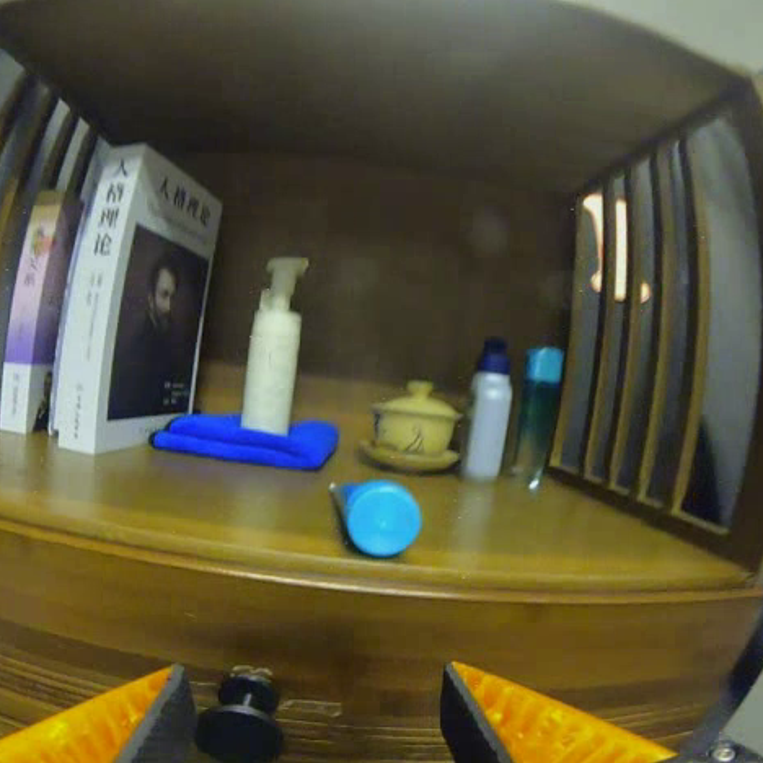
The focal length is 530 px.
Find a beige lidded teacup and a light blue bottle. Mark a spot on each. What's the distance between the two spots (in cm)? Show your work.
Beige lidded teacup: pixel (416, 424), depth ≈ 43.8 cm
Light blue bottle: pixel (377, 516), depth ≈ 22.4 cm
Difference in the image plane ≈ 7.9 cm
Depth difference = 43.8 - 22.4 = 21.4 cm
Total distance = √(difference in the image plane² + depth difference²) = √(7.9² + 21.4²) = 22.8 cm
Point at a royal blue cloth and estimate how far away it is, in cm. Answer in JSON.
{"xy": [245, 442], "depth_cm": 41.6}
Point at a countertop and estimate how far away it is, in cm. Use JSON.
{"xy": [172, 493], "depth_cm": 29.0}
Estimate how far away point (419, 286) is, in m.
0.55
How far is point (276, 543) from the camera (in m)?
0.23
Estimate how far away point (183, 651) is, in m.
0.21
